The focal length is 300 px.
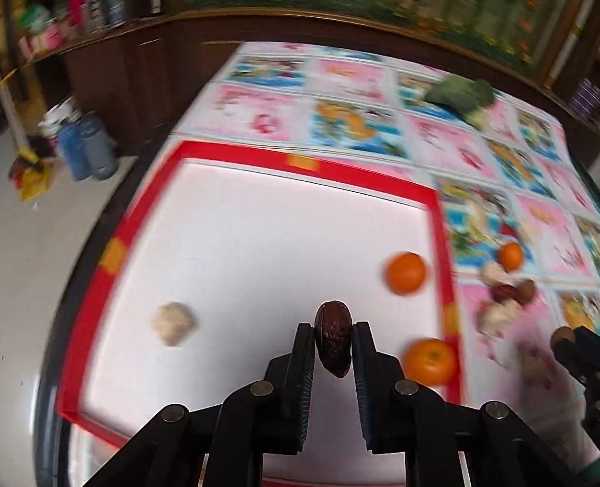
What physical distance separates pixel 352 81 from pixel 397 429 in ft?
1.713

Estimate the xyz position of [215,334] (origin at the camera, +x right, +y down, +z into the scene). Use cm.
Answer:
(-6.0, 6.2, 19.1)

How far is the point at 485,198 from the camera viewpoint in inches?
12.30

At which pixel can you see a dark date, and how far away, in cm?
[333, 340], 11.2 cm

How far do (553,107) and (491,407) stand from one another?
1.671 m

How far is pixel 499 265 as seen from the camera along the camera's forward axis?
0.236 meters

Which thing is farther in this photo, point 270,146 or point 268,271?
point 270,146

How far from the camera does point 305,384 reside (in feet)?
0.268

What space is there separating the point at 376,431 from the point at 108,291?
8.18 inches

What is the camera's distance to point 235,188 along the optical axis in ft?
0.885

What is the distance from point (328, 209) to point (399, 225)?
68mm

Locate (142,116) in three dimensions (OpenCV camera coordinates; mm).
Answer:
(-809, -640, 1242)

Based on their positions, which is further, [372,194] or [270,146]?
[270,146]

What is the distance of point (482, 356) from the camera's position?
0.647 feet

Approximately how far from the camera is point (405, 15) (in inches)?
36.54

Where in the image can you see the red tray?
(440, 235)

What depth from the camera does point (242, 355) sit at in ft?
0.606

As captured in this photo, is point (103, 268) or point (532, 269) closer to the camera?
point (103, 268)

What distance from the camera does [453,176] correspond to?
329mm
